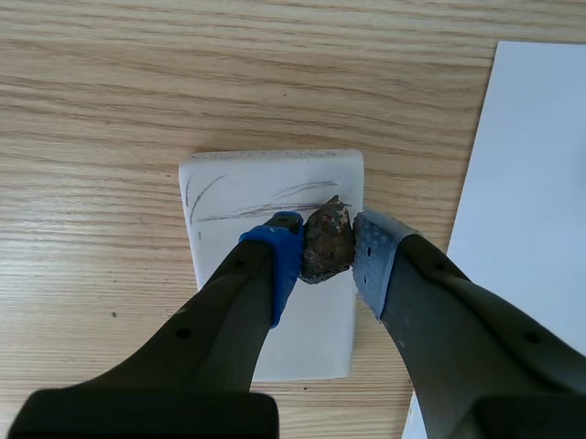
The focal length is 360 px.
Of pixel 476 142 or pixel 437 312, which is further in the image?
pixel 476 142

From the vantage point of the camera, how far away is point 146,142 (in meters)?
0.12

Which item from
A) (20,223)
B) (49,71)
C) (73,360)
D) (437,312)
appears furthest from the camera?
(73,360)

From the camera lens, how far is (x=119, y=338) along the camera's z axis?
159 millimetres

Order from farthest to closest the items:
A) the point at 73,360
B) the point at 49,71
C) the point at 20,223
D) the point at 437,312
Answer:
the point at 73,360 > the point at 20,223 > the point at 49,71 > the point at 437,312

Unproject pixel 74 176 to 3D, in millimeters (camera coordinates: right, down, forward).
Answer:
(-79, -18, 127)

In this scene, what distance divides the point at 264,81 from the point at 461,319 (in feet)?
0.29

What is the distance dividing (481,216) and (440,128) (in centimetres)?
3.9

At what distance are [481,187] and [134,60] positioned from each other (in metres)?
0.13

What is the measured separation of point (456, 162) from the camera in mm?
129

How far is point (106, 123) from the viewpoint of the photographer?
11.9 cm

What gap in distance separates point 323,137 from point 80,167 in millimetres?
86

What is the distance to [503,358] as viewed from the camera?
2.69 inches

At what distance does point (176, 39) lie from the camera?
4.29 inches

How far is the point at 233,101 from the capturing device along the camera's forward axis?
0.386ft

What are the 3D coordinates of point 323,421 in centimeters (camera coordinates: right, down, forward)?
(1.4, 10.1, 18.6)

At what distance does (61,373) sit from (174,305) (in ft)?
0.23

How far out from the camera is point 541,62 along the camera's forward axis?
0.377 feet

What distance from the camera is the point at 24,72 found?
11.2 centimetres

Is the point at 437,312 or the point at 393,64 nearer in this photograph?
the point at 437,312

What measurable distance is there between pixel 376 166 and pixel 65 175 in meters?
0.11

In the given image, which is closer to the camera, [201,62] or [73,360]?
[201,62]

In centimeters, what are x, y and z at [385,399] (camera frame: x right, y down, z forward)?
(4.5, 8.7, 18.0)
